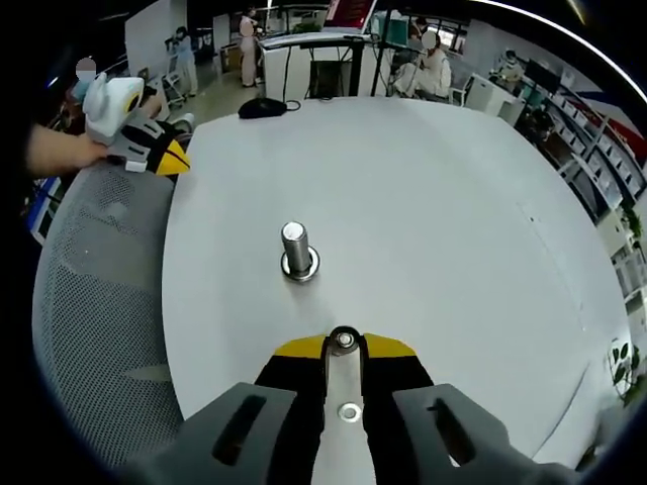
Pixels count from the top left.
**Question:** Next, the distance between point [310, 63] and point [435, 344]. (in centimeters)
**Answer:** 218.4 centimetres

**Question:** Find the real distance, not the image one, between point [286, 313] and point [484, 265]. (in centimeters)
**Answer:** 23.6 centimetres

**Question:** Between point [513, 247] and point [310, 63], which is further from where the shot was taken?
**Answer:** point [310, 63]

**Question:** What's the depth to point [298, 195]? (in centimeters)
**Answer:** 26.0 centimetres

